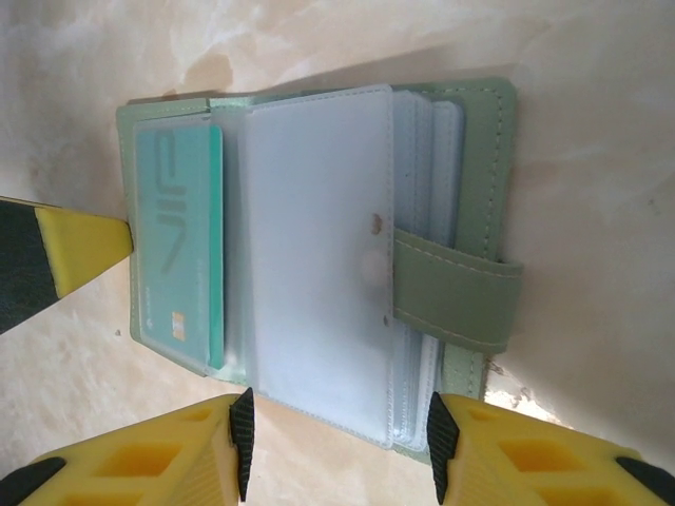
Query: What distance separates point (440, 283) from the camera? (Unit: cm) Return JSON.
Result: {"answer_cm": 9.7}
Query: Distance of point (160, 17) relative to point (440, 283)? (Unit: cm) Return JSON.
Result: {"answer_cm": 14.8}
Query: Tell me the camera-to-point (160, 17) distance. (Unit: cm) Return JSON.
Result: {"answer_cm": 15.8}
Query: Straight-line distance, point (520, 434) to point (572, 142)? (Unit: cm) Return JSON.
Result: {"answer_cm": 6.3}
